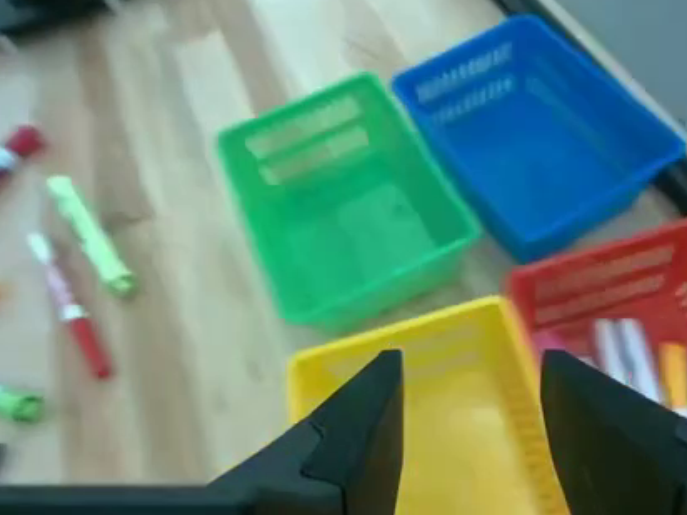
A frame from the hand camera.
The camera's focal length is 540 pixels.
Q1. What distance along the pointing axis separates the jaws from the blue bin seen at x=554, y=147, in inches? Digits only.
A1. 11.4

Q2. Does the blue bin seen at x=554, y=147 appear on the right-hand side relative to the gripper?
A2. yes

